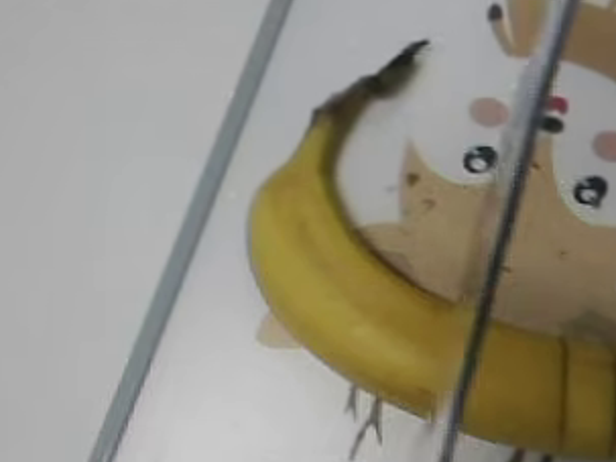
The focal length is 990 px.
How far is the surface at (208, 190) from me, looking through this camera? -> Around 35.6 centimeters.
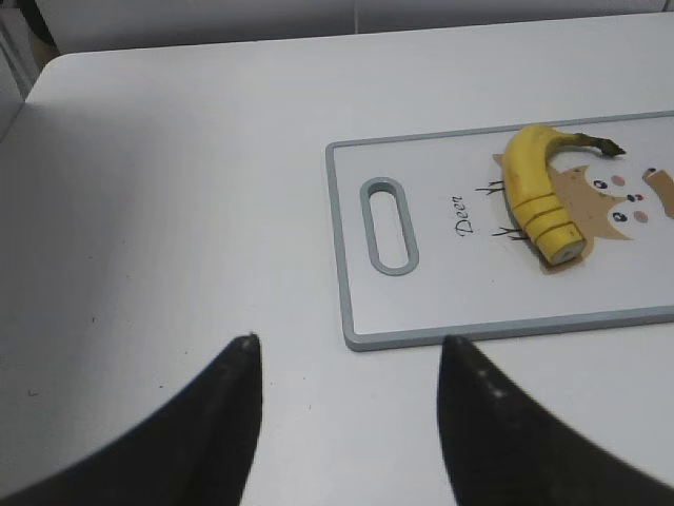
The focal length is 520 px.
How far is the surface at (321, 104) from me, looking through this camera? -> Around 57.3 centimeters.
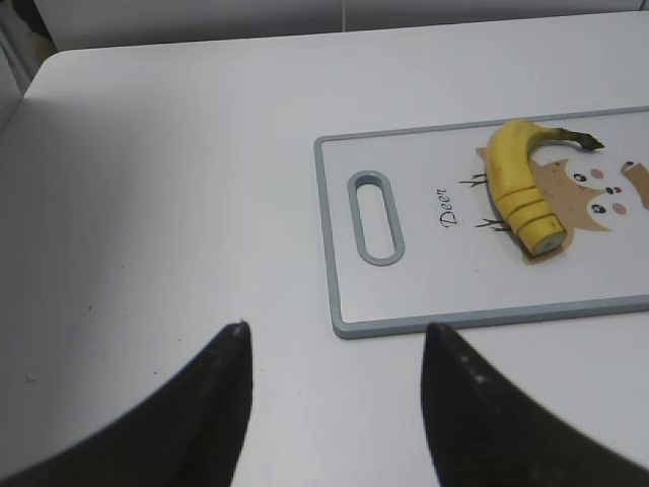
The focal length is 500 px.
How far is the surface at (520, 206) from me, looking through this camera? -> Around 41.2 centimeters.
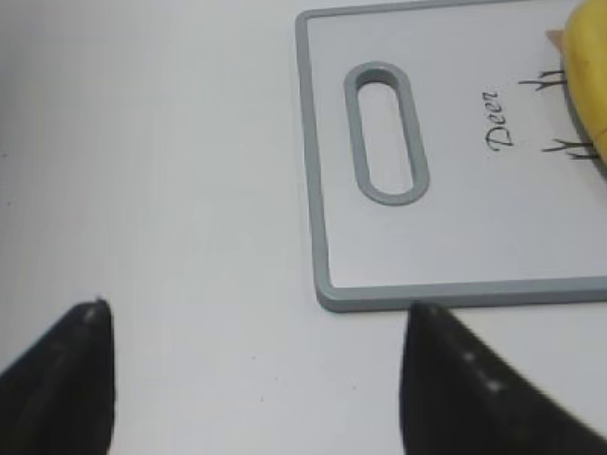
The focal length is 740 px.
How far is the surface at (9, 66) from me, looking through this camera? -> Around 49.9 centimeters.
